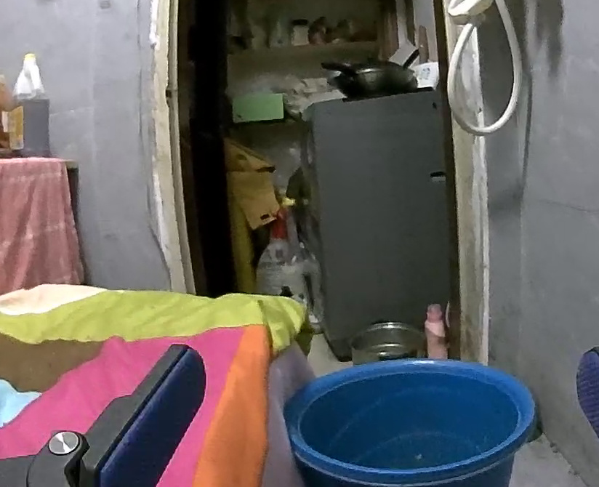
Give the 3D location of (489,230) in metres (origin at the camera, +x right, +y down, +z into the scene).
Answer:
(0.448, -0.030, 0.991)

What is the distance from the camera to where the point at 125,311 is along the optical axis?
584 mm

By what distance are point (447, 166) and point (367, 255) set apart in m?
0.418

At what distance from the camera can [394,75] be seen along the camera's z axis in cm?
148.9

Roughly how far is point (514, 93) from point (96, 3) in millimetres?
1015

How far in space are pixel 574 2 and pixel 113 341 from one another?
0.903m

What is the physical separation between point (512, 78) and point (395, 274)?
721mm

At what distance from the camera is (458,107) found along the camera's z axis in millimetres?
872

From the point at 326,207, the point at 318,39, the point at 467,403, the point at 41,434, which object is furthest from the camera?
the point at 318,39

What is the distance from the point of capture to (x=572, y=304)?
2.510ft

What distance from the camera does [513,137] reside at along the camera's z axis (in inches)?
37.04

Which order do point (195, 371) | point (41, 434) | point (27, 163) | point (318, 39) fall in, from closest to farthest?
point (195, 371), point (41, 434), point (27, 163), point (318, 39)

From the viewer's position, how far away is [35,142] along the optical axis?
2.733 ft

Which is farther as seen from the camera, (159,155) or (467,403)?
(159,155)

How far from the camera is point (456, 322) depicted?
1.129 metres

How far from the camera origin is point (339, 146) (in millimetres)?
1325

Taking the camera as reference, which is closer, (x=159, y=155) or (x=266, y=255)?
(x=159, y=155)

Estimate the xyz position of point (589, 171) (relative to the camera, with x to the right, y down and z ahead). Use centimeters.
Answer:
(51.1, -12.7, 66.6)

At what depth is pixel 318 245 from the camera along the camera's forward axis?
1490 millimetres

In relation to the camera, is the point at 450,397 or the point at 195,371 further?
the point at 450,397

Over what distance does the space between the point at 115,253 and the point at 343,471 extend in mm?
842

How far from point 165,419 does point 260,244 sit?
1.922m

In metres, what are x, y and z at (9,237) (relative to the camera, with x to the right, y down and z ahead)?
(-0.530, -0.002, 0.683)
